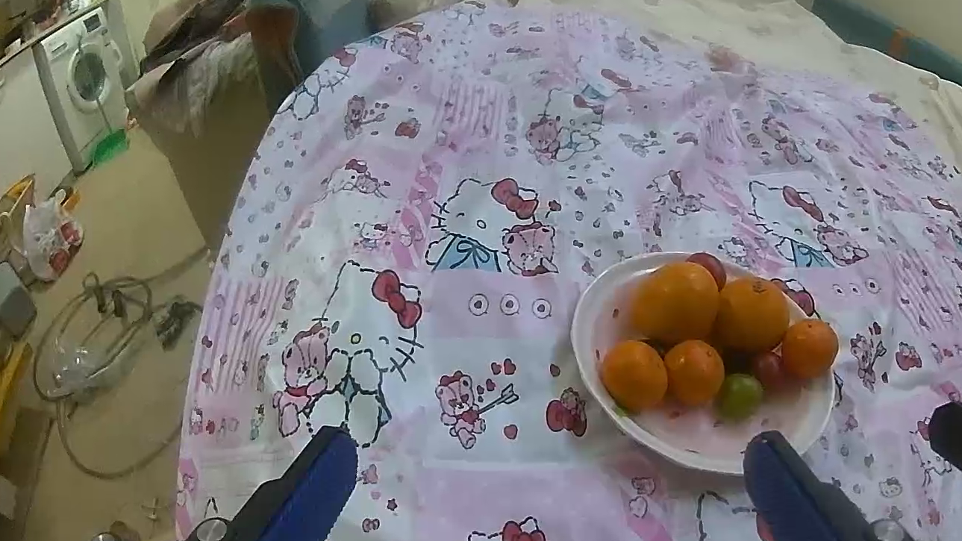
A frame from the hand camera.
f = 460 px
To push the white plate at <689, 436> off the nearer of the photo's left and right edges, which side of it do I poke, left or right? left
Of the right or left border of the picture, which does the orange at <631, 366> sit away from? left
